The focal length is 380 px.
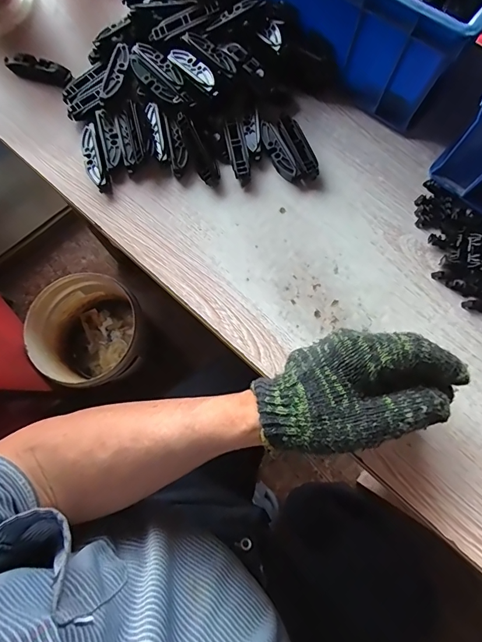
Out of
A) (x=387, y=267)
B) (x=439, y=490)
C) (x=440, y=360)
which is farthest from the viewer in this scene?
(x=387, y=267)

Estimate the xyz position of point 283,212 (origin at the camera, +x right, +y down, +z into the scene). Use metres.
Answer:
(0.044, -0.114, 0.390)

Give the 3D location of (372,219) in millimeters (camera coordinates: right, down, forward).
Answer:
(135, -105, 387)

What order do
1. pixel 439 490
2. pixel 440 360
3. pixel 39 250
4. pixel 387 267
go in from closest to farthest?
pixel 440 360, pixel 439 490, pixel 387 267, pixel 39 250

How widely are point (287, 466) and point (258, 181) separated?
2.834 feet

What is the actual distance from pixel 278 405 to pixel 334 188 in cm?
23.7

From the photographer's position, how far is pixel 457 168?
37.3cm

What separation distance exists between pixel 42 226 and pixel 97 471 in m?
0.988

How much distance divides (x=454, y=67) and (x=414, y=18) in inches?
3.97

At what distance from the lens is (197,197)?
15.42 inches

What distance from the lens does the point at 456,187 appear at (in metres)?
0.384

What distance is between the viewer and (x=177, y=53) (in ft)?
1.223

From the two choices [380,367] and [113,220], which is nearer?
[380,367]

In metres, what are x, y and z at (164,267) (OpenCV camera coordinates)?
(-0.075, -0.053, 0.370)

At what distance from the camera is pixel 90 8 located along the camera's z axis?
47.6 centimetres

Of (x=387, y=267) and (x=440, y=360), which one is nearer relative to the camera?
(x=440, y=360)

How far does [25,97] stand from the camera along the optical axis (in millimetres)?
434

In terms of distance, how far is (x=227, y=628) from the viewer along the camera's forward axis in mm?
316

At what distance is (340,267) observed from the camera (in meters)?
0.378

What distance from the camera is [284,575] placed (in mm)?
794

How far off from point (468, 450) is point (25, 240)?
115.3cm

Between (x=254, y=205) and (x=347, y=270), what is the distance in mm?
117

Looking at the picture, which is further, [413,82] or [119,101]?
[119,101]
